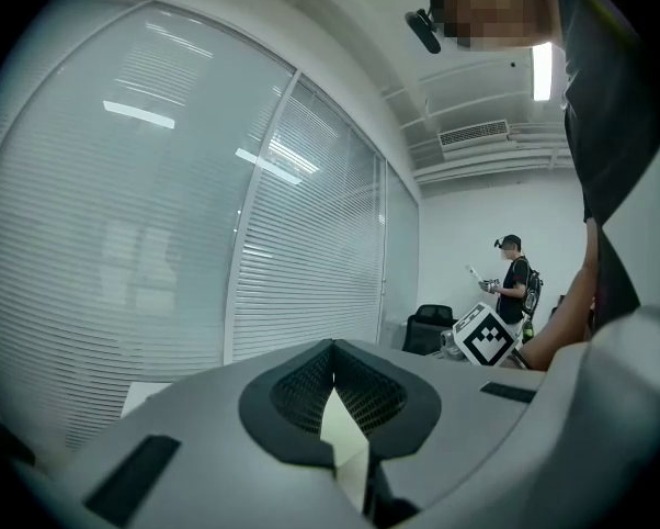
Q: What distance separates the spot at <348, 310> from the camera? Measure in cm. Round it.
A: 96 cm
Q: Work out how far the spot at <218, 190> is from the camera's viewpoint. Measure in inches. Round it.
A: 18 in
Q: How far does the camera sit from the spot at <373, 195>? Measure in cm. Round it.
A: 119 cm
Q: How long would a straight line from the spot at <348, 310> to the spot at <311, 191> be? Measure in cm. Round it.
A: 69 cm
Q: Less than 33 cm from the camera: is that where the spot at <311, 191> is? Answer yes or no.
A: No
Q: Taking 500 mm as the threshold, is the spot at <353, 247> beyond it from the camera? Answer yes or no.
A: Yes
